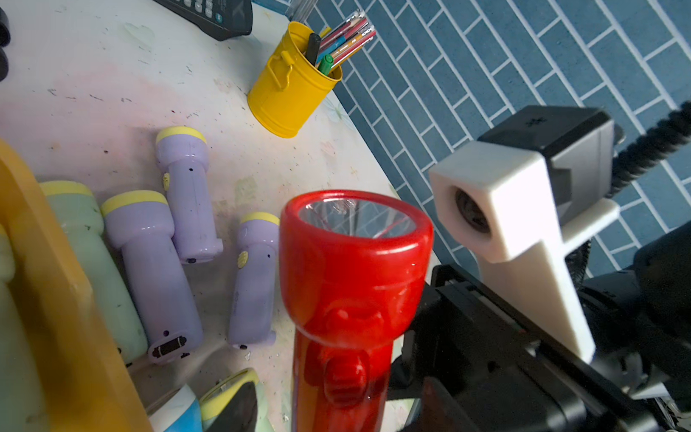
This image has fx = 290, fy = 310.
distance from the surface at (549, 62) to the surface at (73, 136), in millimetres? About 665mm.
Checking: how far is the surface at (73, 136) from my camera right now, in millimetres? About 244mm.
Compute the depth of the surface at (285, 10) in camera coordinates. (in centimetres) About 70.8cm.
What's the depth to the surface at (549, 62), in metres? About 0.502m.
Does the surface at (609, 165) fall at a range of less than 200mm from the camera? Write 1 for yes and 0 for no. 1
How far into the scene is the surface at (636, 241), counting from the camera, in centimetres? About 52.1cm.
